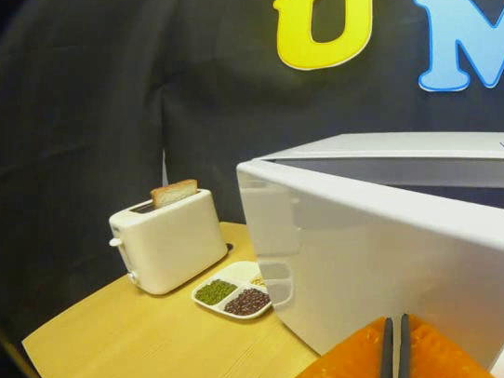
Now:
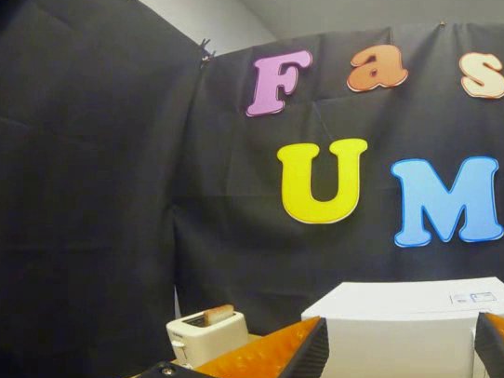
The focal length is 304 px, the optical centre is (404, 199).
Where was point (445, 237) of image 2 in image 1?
[490, 82]
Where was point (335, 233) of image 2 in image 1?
[343, 83]
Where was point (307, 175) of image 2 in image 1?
[307, 17]
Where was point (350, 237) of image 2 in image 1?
[361, 86]
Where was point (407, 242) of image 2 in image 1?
[437, 85]
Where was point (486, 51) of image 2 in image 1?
out of view
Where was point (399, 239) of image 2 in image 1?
[425, 81]
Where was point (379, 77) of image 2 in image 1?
out of view
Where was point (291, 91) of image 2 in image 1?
out of view
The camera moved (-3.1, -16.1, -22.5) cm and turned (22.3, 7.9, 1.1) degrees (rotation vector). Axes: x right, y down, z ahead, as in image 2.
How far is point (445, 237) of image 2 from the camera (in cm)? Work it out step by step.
Match in image 1: (490, 82)
Lens distortion: too large to triangulate
Depth by eye ≈ 91.0 cm
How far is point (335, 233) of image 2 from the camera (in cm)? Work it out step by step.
Match in image 1: (343, 83)
Lens distortion: too large to triangulate
Depth by eye ≈ 93.0 cm
